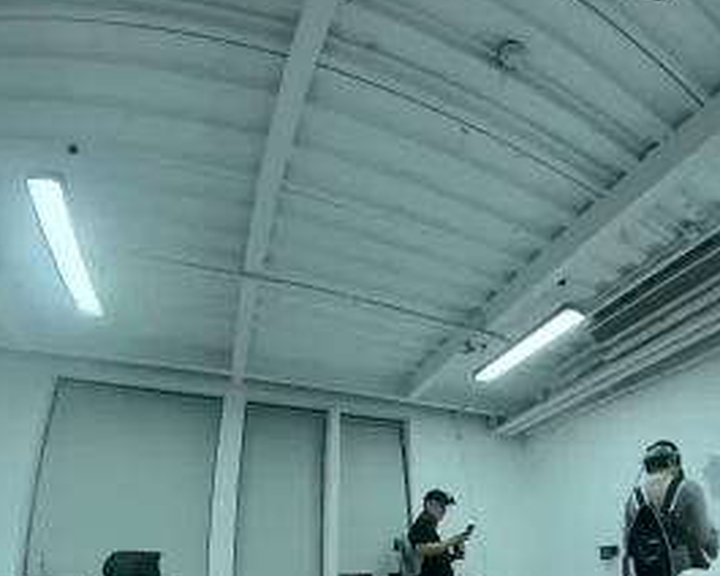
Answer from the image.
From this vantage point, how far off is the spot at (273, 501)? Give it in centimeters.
327.2 centimeters.

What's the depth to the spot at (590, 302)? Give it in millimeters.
2844 millimeters.

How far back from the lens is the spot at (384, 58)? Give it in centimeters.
173.8 centimeters.

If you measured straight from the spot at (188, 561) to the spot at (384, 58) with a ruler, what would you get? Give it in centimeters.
364.5 centimeters.

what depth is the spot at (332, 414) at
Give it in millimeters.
3859 millimeters.

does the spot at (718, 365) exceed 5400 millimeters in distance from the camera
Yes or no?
No.

